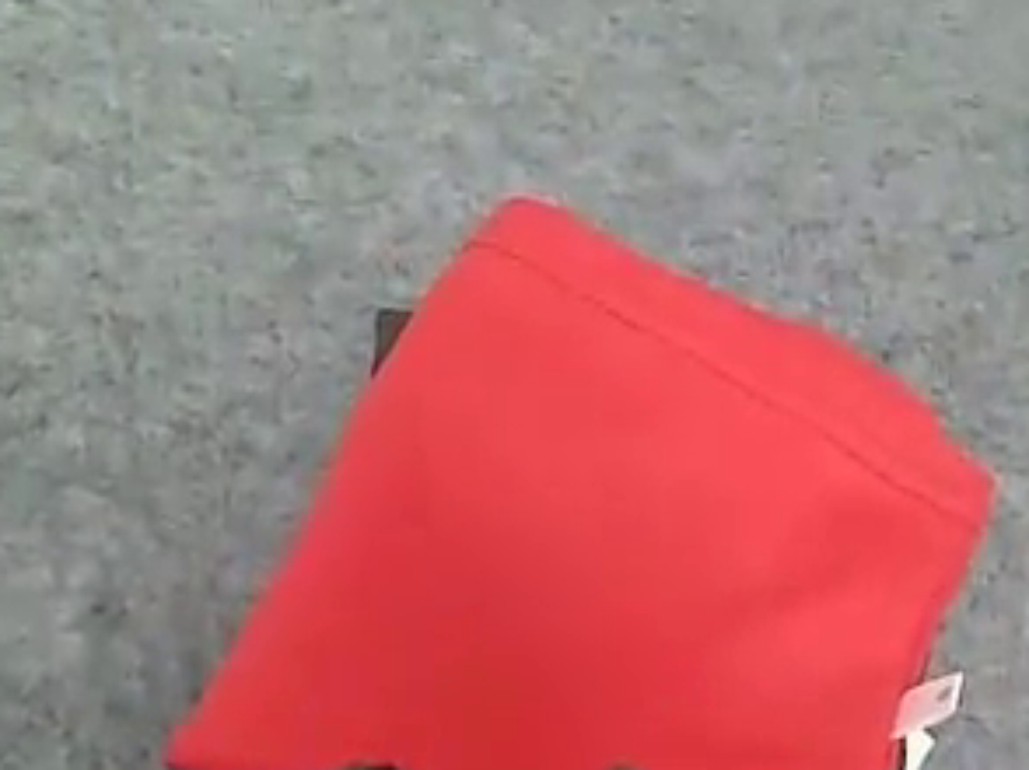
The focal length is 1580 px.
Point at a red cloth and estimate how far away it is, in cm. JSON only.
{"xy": [628, 523], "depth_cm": 35.3}
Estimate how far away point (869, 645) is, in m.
0.36
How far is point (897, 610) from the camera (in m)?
0.36
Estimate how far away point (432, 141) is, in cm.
45.8
